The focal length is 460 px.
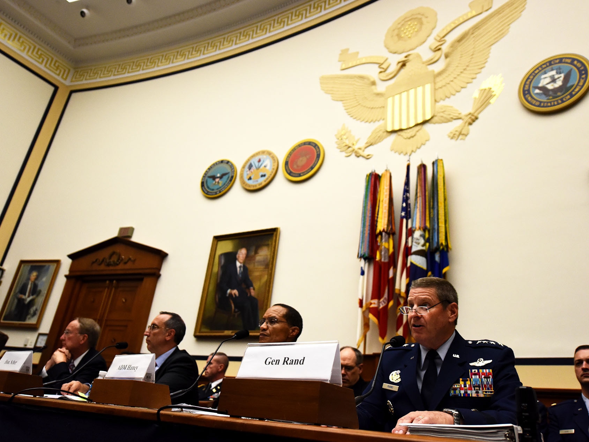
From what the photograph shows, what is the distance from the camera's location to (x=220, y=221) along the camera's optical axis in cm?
614

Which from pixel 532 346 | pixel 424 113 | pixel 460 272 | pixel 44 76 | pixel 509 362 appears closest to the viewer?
pixel 509 362

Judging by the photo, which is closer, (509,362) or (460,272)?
(509,362)

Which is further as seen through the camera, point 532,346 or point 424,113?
point 424,113

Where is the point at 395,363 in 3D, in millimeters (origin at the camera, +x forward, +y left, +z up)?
(2257, -501, -705)

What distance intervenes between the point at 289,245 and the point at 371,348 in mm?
1607

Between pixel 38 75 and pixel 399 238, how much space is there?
24.7ft

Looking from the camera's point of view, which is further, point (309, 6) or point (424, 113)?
point (309, 6)

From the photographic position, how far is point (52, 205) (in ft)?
25.7

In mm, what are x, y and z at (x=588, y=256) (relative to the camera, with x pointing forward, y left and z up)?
(3626, -2355, -284)

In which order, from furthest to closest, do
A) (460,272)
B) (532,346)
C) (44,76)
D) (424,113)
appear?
(44,76)
(424,113)
(460,272)
(532,346)

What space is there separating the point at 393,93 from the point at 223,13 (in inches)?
151

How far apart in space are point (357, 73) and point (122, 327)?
4543 millimetres

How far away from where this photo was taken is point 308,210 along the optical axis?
552 cm

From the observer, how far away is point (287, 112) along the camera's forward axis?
254 inches

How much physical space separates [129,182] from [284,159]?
279 centimetres

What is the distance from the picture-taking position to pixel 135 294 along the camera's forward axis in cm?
632

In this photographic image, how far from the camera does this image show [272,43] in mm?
7282

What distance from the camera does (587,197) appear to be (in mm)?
3797

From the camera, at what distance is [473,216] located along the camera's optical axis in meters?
4.39

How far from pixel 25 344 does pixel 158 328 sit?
4544 mm

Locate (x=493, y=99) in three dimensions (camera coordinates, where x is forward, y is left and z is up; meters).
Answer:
(4.74, -2.07, 1.26)

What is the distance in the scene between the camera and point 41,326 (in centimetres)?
672
